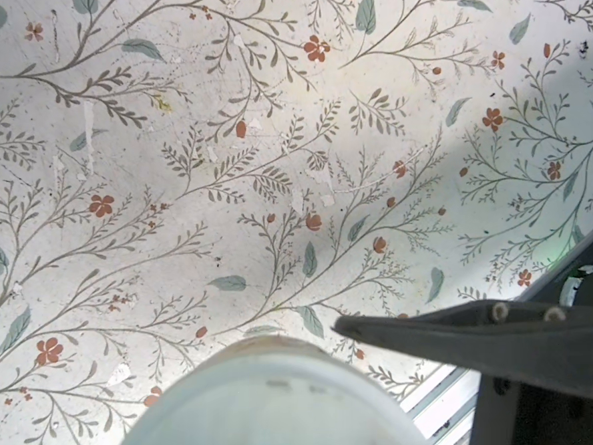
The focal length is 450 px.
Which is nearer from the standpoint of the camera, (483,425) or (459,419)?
(483,425)

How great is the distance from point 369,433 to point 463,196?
32.7 cm

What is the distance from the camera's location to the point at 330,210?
0.332 metres

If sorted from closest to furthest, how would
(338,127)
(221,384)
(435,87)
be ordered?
(221,384) → (338,127) → (435,87)

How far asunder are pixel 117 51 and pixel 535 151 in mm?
344

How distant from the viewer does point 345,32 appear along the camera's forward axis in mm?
336

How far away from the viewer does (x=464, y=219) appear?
0.376 m

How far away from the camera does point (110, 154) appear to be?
10.87 inches

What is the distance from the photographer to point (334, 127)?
33.3cm

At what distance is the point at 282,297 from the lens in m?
0.318

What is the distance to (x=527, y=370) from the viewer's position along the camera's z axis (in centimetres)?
11.2

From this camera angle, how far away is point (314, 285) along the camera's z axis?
32.8cm

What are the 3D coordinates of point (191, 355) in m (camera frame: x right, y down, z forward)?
(-0.070, 0.083, 0.295)

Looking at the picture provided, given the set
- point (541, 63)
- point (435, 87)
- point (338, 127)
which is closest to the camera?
point (338, 127)

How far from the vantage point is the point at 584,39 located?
0.422 meters

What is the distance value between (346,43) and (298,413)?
303mm

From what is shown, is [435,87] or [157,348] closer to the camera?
[157,348]

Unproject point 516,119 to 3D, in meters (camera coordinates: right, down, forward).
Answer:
(0.185, -0.081, 0.395)

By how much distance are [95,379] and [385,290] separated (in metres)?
0.213

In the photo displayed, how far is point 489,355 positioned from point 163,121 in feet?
0.780

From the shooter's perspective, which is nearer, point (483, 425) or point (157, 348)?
point (483, 425)

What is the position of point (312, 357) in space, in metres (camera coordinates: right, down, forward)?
(0.003, 0.023, 0.082)

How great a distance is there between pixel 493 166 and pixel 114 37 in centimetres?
30.5
